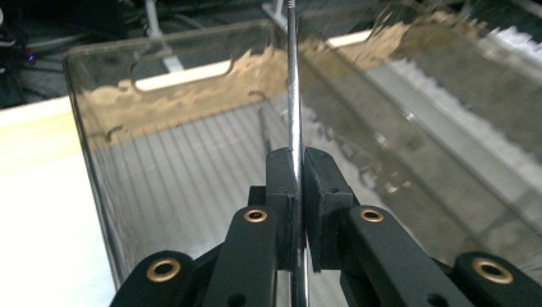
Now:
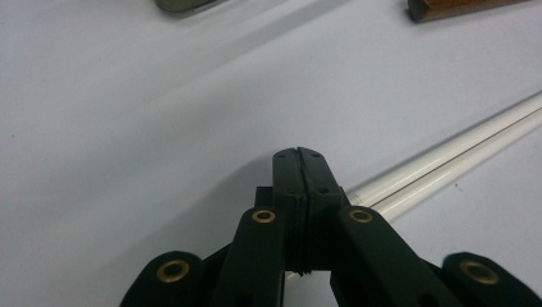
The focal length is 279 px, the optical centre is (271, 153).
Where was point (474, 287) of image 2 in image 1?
on the gripper
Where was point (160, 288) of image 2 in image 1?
on the gripper
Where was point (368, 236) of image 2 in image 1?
on the gripper
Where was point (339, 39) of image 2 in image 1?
out of view
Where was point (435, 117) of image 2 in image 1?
out of view
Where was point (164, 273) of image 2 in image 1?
on the gripper
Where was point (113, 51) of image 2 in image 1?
out of view
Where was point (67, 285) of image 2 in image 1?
out of view
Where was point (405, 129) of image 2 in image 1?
out of view
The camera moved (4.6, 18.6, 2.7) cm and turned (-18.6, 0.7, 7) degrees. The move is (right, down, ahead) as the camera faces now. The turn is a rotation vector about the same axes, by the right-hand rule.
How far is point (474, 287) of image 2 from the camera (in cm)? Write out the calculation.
In image 1: it moves with the camera, so can't triangulate
Depth ≈ 5.0 cm
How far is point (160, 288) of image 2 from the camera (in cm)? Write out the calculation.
In image 1: it moves with the camera, so can't triangulate
Depth ≈ 5.1 cm
